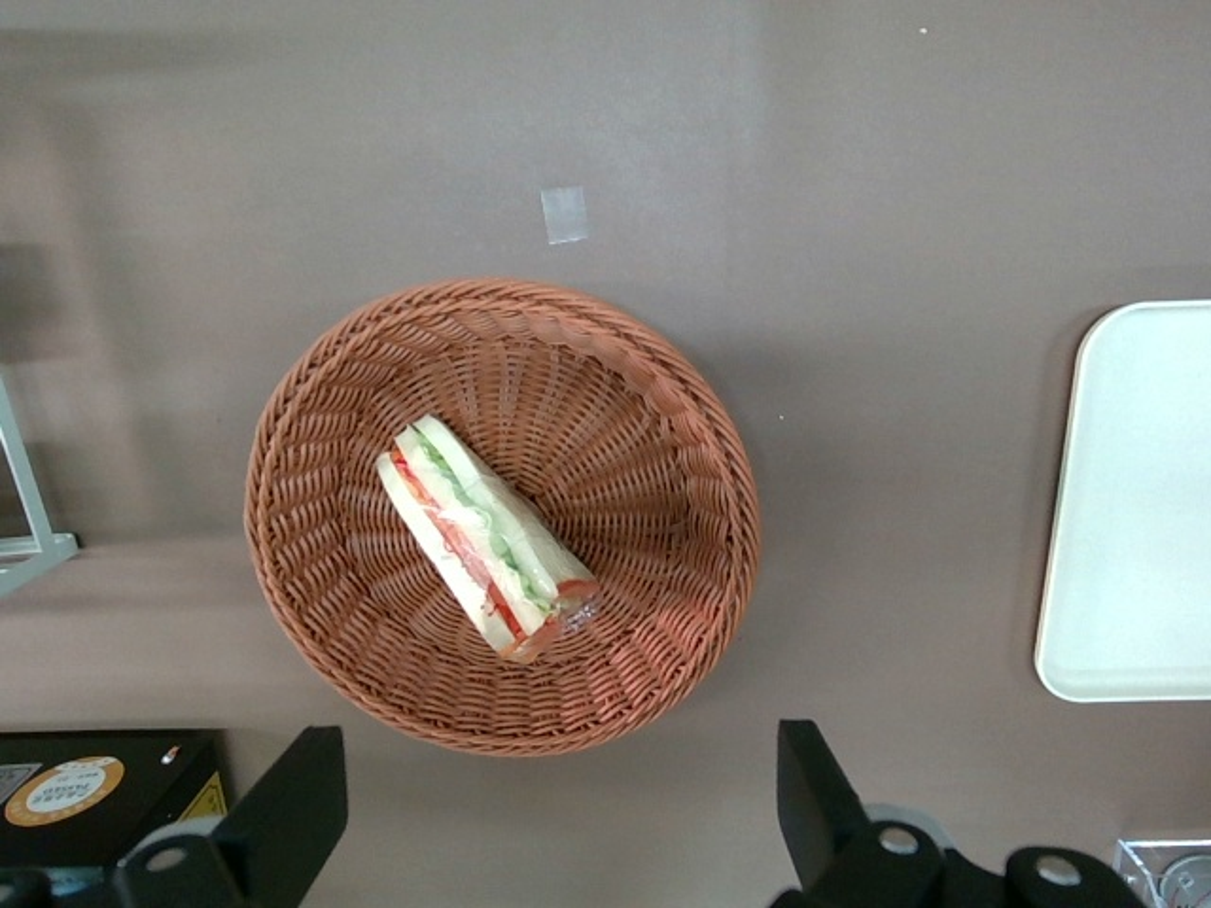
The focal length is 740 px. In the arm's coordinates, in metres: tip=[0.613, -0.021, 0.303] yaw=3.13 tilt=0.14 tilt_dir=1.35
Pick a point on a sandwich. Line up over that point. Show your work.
Sandwich: pixel (487, 538)
Spot straight below the gripper: (601, 408)
Error right in the picture ~ -0.056 m
Error up in the picture ~ -0.049 m
Picture right, in the arm's axes = (cos(yaw), sin(yaw)) = (cos(3.13), sin(3.13)) = (-1.000, 0.012)
Picture up, in the arm's axes = (-sin(yaw), cos(yaw)) = (-0.012, -1.000)
Move = error right * picture right + error up * picture up = -0.056 * (-1.000, 0.012) + (-0.049) * (-0.012, -1.000) = (0.057, 0.048) m
New position = tip + move = (0.613, -0.021) + (0.057, 0.048) = (0.670, 0.027) m
Length of the move = sqrt(0.057**2 + 0.048**2) = 0.075 m
Already lined up (within 0.02 m)? 0.075 >= 0.02, so no
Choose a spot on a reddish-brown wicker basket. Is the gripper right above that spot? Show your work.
Reddish-brown wicker basket: pixel (644, 415)
Spot straight below the gripper: (601, 408)
Error right in the picture ~ 0.026 m
Error up in the picture ~ -0.005 m
Picture right, in the arm's axes = (cos(yaw), sin(yaw)) = (cos(3.13), sin(3.13)) = (-1.000, 0.012)
Picture up, in the arm's axes = (-sin(yaw), cos(yaw)) = (-0.012, -1.000)
Move = error right * picture right + error up * picture up = 0.026 * (-1.000, 0.012) + (-0.005) * (-0.012, -1.000) = (-0.026, 0.005) m
New position = tip + move = (0.613, -0.021) + (-0.026, 0.005) = (0.587, -0.016) m
Length of the move = sqrt((-0.026)**2 + 0.005**2) = 0.026 m
Lined up (within 0.02 m)? 0.026 >= 0.02, so no
